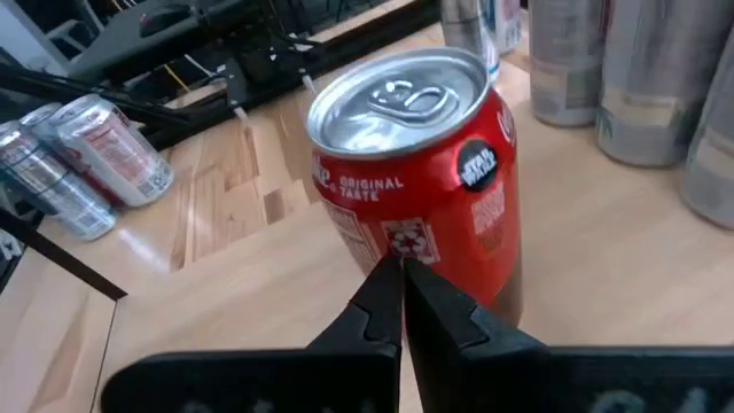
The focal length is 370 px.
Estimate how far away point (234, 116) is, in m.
0.55
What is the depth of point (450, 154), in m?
0.10
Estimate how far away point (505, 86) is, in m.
0.39
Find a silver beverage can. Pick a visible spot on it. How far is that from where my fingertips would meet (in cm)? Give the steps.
Where the fingertips would meet: at (409, 269), depth ≈ 10.9 cm
Silver beverage can: at (34, 168), depth ≈ 36.7 cm
Forward = object depth - fingertip depth = 36.7 - 10.9 = 25.8 cm
Right of the fingertips ≈ -34.9 cm
Down from the fingertips ≈ -5.7 cm
Straight-line distance = √(forward² + right² + down²) = √(25.8² + (-34.9)² + (-5.7)²) = 43.8 cm
